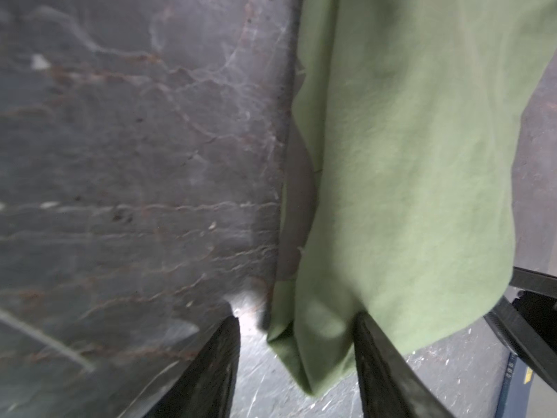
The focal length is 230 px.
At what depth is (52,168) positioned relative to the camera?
6.4 cm

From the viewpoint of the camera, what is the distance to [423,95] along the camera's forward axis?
81 mm

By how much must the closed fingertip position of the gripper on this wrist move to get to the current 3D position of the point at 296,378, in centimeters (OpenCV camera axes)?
(0.0, 1.8, 0.4)

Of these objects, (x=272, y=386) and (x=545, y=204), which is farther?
(x=545, y=204)

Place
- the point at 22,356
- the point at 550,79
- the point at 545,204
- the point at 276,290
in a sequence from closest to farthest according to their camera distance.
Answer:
the point at 22,356, the point at 276,290, the point at 550,79, the point at 545,204

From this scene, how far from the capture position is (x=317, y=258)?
92 mm

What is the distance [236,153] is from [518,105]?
203mm

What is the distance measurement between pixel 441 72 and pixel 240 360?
0.13 m

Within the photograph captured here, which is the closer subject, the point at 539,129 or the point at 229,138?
the point at 229,138

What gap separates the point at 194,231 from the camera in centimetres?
8.3

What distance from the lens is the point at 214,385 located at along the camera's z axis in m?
0.07

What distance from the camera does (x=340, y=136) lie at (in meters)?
0.08

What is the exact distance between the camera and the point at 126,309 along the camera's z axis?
3.02 inches

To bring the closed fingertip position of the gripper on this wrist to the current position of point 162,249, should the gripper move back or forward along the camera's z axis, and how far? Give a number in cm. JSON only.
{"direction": "back", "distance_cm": 1.7}

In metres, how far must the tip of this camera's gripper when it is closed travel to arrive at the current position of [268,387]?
0.03

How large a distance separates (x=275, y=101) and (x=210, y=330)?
0.09 meters

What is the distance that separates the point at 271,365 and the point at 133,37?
12.4 cm

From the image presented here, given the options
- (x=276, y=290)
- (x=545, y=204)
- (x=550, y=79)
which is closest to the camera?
(x=276, y=290)

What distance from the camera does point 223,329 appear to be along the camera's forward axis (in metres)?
0.09

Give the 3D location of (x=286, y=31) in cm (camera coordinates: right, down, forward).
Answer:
(0.3, -6.2, 8.6)

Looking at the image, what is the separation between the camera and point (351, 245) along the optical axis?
8.9 cm

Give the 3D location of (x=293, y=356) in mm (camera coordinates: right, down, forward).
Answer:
(7, 59, 102)

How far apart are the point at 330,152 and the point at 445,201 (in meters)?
0.06

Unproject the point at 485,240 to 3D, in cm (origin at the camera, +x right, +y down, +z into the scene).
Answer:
(11.2, 1.6, 11.8)

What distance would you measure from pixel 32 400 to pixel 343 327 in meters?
0.09

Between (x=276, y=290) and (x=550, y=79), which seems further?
(x=550, y=79)

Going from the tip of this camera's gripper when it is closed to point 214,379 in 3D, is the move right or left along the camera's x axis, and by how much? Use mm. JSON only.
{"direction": "left", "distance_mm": 25}
